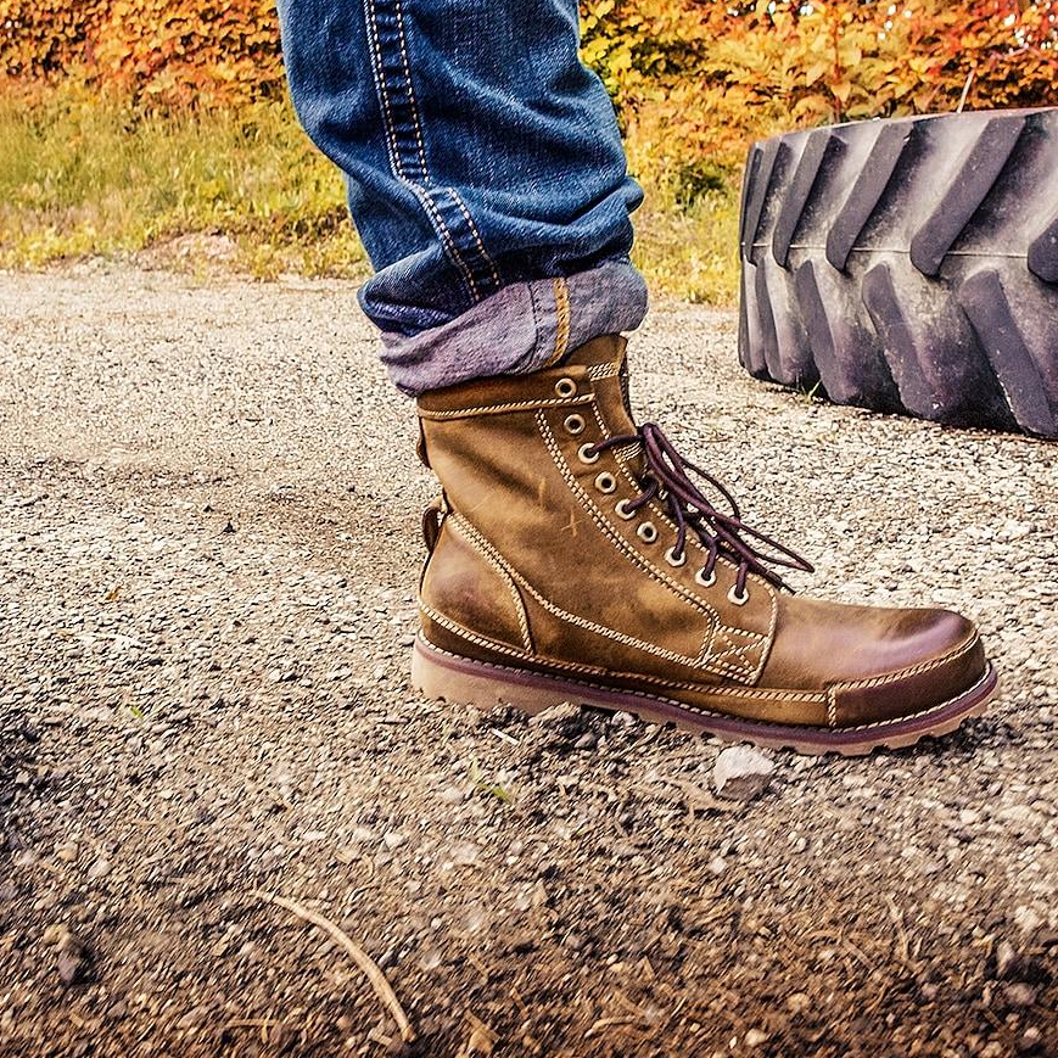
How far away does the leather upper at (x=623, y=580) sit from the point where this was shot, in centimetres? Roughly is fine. I'd say 67 centimetres.
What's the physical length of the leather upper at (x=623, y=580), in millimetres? My estimate is 260 millimetres.
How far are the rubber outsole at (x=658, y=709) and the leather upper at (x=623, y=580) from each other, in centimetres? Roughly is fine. ~7 centimetres
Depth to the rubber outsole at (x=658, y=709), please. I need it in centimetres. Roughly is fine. Maybe 69 centimetres.
